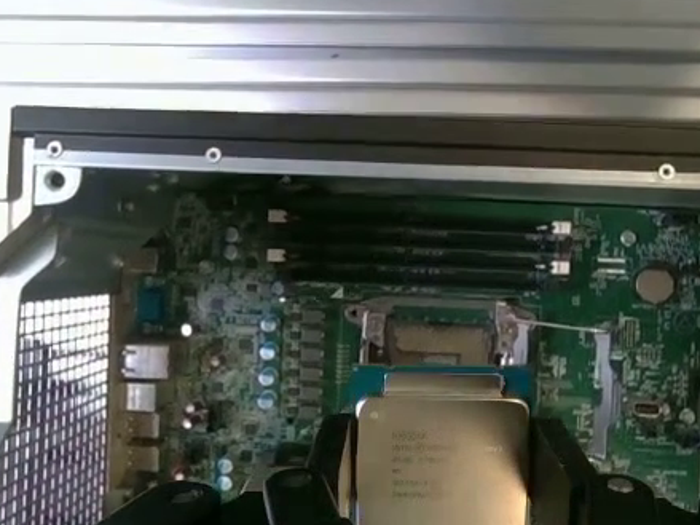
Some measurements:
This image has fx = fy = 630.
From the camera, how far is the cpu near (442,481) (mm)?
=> ~134 millimetres
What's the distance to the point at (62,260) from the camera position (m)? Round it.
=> ~0.23 metres
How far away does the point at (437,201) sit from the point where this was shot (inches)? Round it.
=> ~13 inches
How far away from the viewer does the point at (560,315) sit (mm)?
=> ~334 millimetres
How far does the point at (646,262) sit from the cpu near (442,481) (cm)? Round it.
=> ~25 centimetres
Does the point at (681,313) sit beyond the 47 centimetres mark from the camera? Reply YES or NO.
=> NO
